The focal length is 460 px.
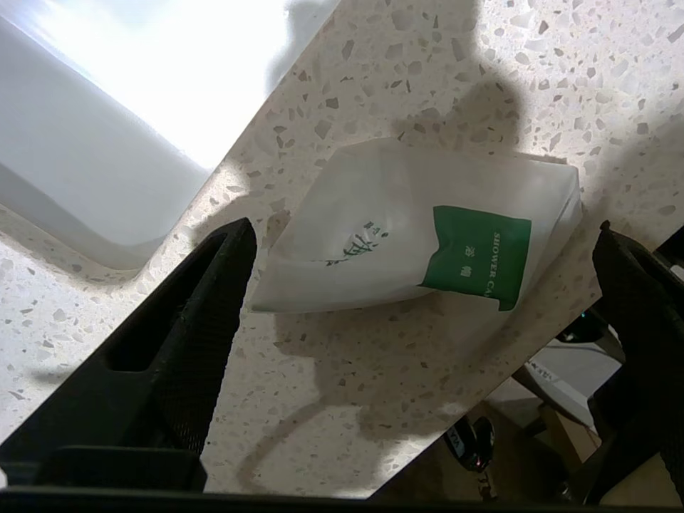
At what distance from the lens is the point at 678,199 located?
140mm

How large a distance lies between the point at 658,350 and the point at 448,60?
0.09 m

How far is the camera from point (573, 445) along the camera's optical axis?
114.2 cm

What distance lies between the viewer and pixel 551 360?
0.92 metres

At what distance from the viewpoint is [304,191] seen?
0.475 ft

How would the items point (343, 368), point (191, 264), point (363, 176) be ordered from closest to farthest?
1. point (191, 264)
2. point (363, 176)
3. point (343, 368)

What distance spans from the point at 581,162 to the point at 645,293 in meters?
0.05

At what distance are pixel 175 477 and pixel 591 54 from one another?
0.14 meters

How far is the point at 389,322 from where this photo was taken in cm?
16.3

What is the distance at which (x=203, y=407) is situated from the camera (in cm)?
10.0

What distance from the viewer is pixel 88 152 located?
0.677 feet

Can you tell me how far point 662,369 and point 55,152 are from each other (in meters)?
0.22

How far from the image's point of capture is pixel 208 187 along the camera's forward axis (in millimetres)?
147

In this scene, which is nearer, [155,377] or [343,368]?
[155,377]

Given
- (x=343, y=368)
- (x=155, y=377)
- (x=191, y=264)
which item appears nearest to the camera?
(x=155, y=377)

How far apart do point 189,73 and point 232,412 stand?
169 mm

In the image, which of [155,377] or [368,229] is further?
[368,229]

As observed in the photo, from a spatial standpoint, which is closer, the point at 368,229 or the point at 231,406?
the point at 368,229

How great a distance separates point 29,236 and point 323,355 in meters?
0.11

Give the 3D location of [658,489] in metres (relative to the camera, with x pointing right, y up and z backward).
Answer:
(0.162, -0.120, -0.220)

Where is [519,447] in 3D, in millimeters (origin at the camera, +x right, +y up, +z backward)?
(497, -538, -1252)

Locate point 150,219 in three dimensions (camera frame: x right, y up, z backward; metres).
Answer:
(-0.079, 0.015, -0.201)

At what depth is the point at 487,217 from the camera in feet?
0.38
